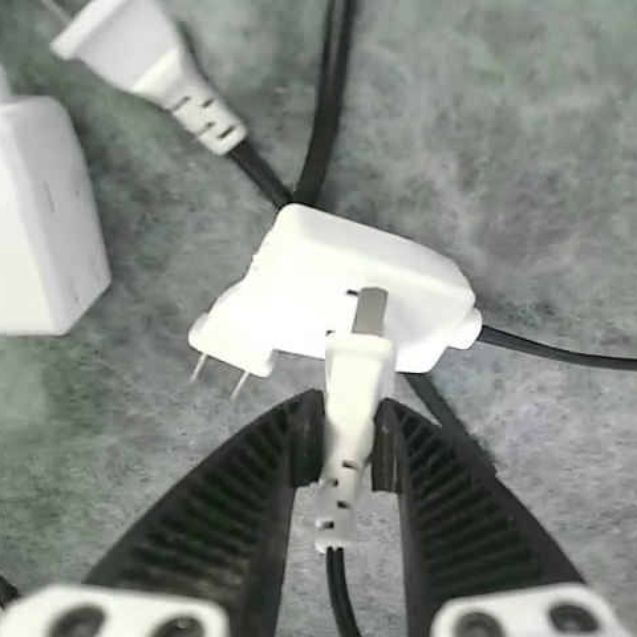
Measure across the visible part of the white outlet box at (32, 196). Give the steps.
Physical size ≈ 5.2 cm
Edges: (32, 96), (32, 335)
Size in pixels = 335 - 96 = 239 px
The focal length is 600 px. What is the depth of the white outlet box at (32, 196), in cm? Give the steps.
Distance from the camera = focal length * physical size / size in pixels = 600 * 5.2 / 239 = 13.1 cm
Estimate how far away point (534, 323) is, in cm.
16.8
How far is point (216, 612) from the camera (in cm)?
7.4
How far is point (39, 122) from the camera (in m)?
0.126
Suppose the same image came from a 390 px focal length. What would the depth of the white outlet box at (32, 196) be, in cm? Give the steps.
Distance from the camera = focal length * physical size / size in pixels = 390 * 5.2 / 239 = 8.5 cm
